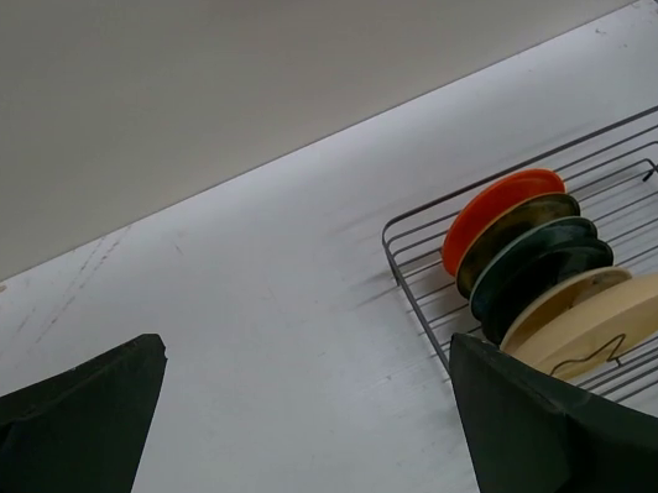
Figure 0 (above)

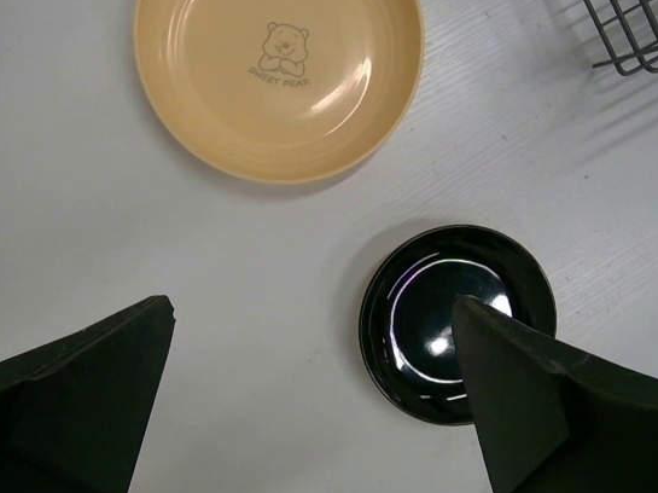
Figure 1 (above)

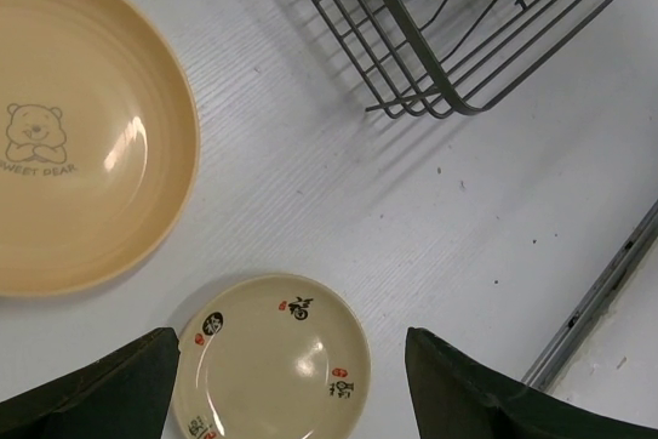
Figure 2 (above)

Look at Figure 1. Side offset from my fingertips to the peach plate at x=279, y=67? 28 mm to the left
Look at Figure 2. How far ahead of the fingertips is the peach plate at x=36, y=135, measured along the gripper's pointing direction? 177 mm
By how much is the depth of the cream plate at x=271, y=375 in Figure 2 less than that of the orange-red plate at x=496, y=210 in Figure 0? 124 mm
